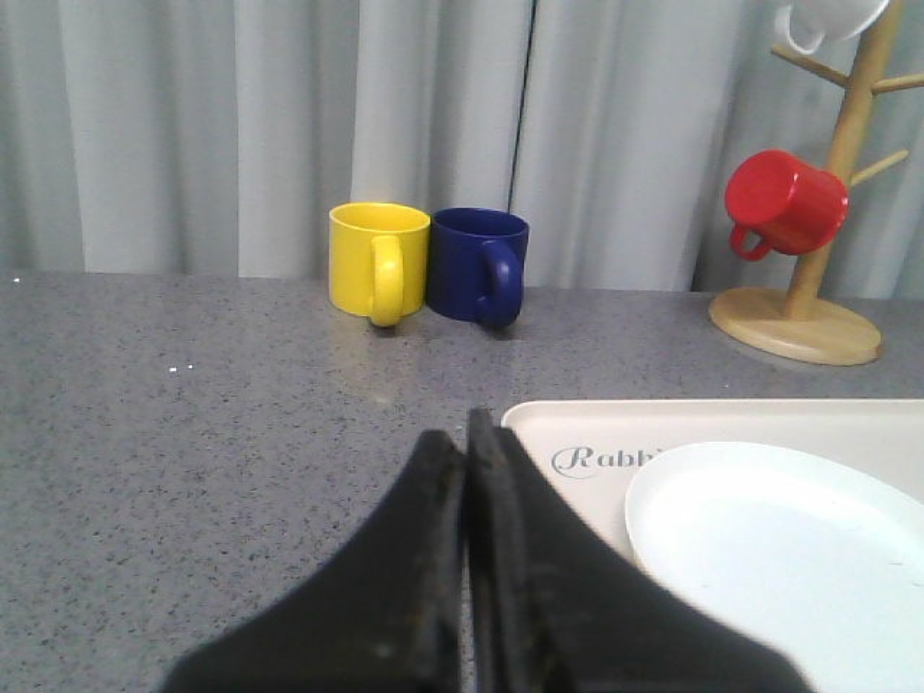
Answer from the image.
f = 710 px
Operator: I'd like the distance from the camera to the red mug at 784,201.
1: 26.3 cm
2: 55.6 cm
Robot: 2
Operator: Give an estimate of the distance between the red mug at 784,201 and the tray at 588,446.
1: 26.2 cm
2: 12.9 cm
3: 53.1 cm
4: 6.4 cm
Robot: 1
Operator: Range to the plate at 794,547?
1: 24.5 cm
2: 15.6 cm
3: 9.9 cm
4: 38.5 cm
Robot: 4
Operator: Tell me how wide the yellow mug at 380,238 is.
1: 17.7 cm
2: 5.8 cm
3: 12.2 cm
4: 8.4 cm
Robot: 4
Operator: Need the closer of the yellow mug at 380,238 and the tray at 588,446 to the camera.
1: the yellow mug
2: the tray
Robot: 2
